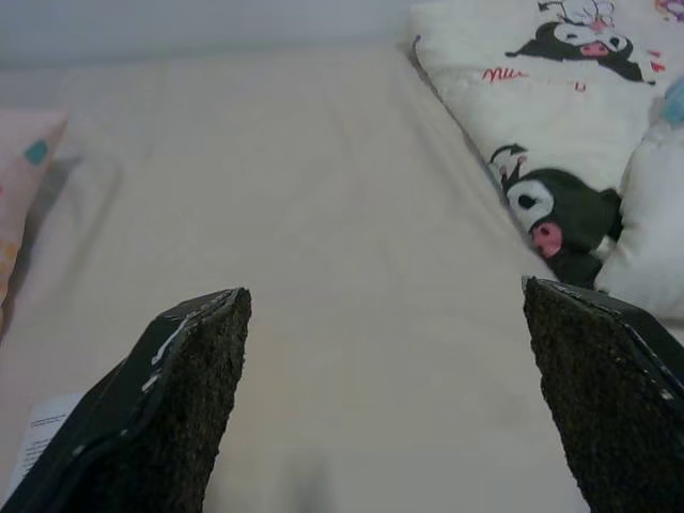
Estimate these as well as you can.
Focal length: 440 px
Input: What's the distance to pixel (56, 413) from the camera position?
a) 37.1 cm b) 21.5 cm c) 64.0 cm
Output: a
Input: Pixel (321, 386) is it farther from camera than pixel (73, 172)?
a) Yes b) No
Output: b
Input: How much farther from the camera is pixel (237, 79) than pixel (276, 173)?
a) 10.9 cm b) 20.3 cm
Output: b
Input: Is pixel (156, 124) further back in the scene than pixel (199, 466)?
a) No b) Yes
Output: b
Input: For the log: distance between pixel (56, 413) and pixel (276, 173)?
a) 7.7 cm b) 16.8 cm c) 36.5 cm d) 3.6 cm
Output: c
